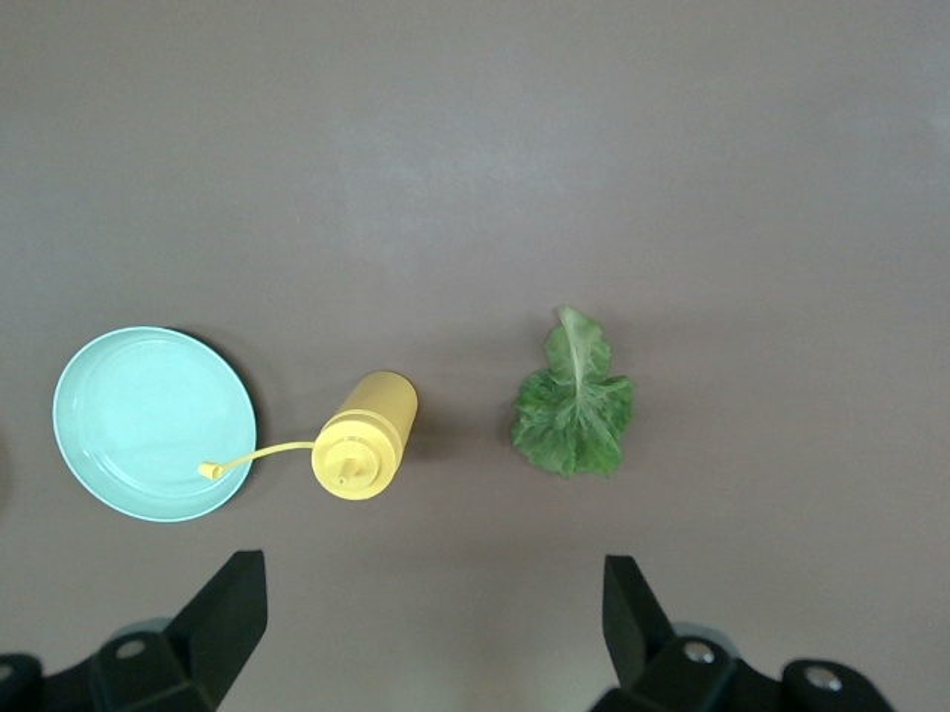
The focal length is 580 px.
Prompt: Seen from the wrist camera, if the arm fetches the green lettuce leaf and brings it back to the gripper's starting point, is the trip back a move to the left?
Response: Yes

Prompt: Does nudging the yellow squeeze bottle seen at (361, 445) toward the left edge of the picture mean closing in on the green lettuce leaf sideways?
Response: No

